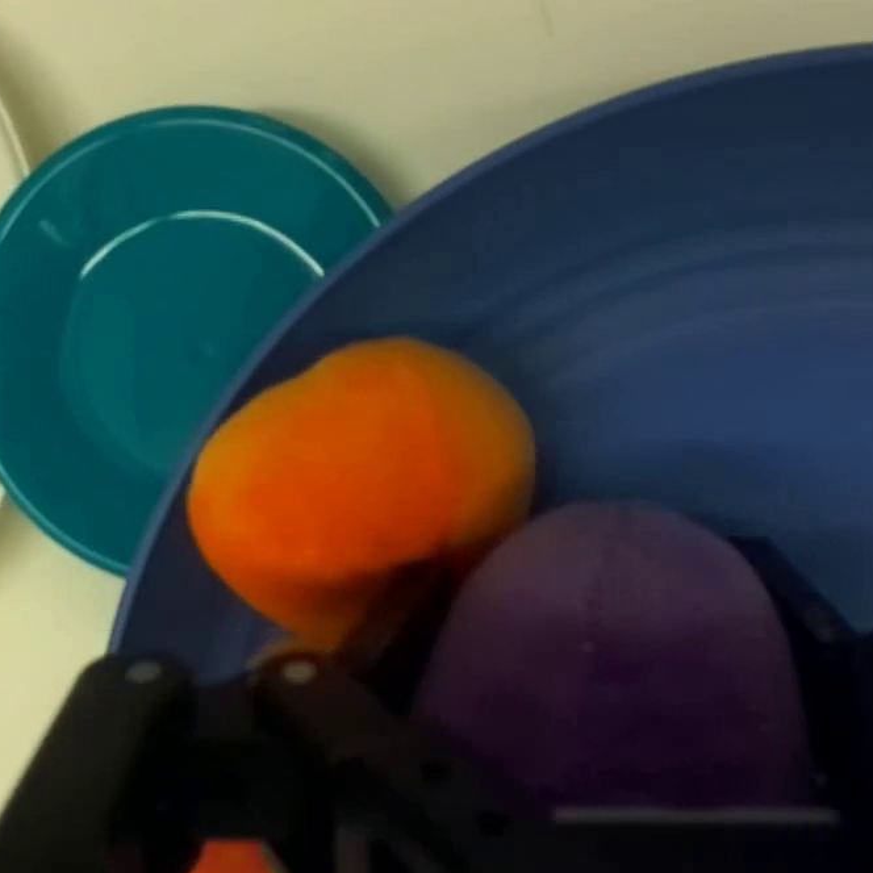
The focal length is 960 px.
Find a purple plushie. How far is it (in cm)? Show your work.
Location: (606, 675)
Edges: (433, 655), (789, 655)
Size in pixels = 789 - 433 = 356 px
True size ~ 4.6 cm
Distance from the camera = focal length * true size / size in pixels = 960 * 4.6 / 356 = 12.4 cm
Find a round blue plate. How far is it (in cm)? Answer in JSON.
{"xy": [186, 218], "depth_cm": 20.2}
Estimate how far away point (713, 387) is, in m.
0.178
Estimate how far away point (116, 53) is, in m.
0.225
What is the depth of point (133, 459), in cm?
20.5
